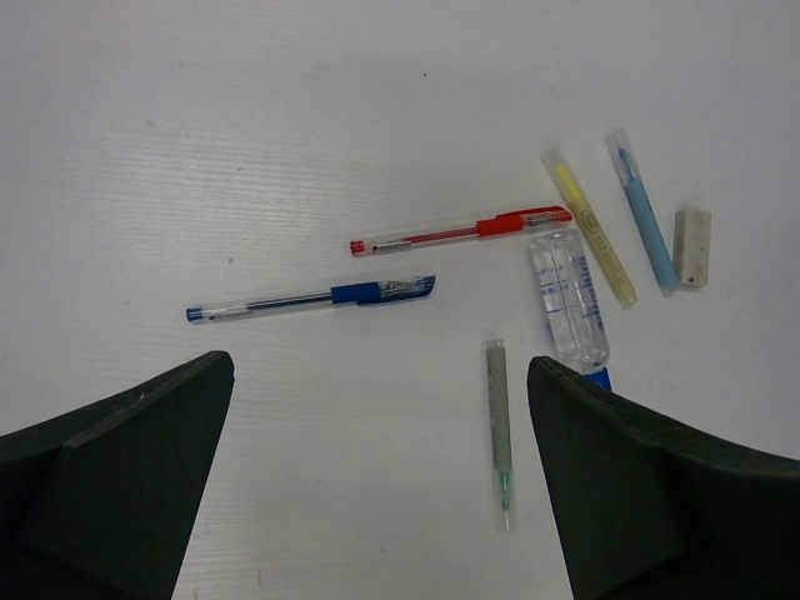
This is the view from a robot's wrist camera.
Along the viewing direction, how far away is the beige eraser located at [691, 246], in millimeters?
roughly 337 millimeters

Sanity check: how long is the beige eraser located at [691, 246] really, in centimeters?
roughly 5.8 centimeters

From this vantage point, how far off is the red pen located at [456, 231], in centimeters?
roughly 31.3 centimeters

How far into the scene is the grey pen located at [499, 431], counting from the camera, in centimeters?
roughly 30.7 centimeters

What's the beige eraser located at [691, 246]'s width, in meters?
roughly 0.023 meters

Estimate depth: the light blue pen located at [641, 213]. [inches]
roughly 13.3 inches

